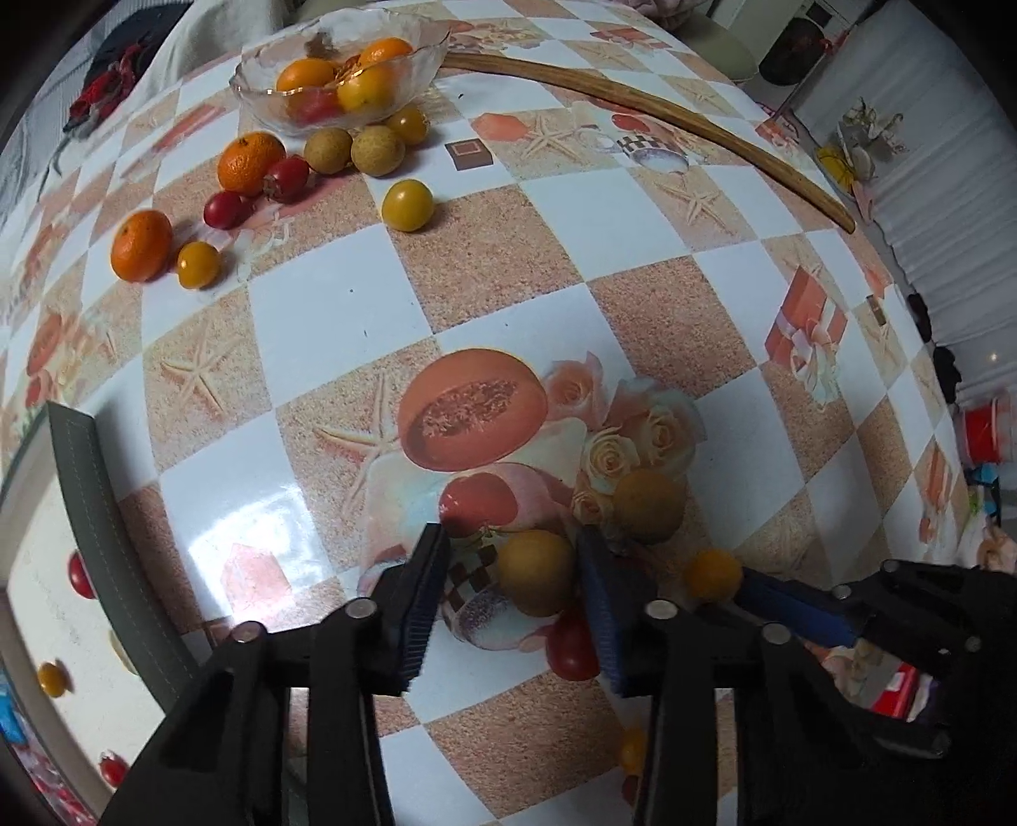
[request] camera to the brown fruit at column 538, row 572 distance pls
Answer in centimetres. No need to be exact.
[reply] The distance from the camera to the brown fruit at column 538, row 572 is 11 cm.
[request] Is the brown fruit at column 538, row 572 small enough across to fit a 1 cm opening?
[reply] No
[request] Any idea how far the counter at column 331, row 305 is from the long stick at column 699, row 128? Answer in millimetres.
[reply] The distance of the counter at column 331, row 305 from the long stick at column 699, row 128 is about 266 mm.
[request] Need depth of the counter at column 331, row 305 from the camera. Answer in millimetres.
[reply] The distance between the lens and the counter at column 331, row 305 is 137 mm.
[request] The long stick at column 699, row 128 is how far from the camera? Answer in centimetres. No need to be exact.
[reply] The long stick at column 699, row 128 appears at a camera distance of 19 cm.
